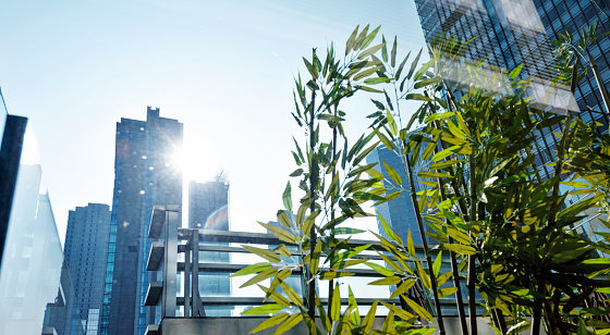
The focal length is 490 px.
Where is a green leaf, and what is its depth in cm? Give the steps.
Pixel: (252, 269)
Edges: (229, 276), (270, 264)
Apparent size = sqrt((270 - 229)**2 + (276 - 264)**2) = 43 px
Actual size ~ 14.1 cm
Depth = focal length * actual size / apparent size = 490 * 14.1 / 43 = 160.7 cm
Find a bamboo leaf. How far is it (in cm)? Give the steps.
Pixel: (263, 310)
Edges: (242, 313), (281, 307)
Apparent size = sqrt((281 - 242)**2 + (313 - 307)**2) = 39 px
Actual size ~ 12.9 cm
Depth = focal length * actual size / apparent size = 490 * 12.9 / 39 = 162.1 cm
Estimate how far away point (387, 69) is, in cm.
209.2
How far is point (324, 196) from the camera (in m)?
1.718
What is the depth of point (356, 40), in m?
1.941
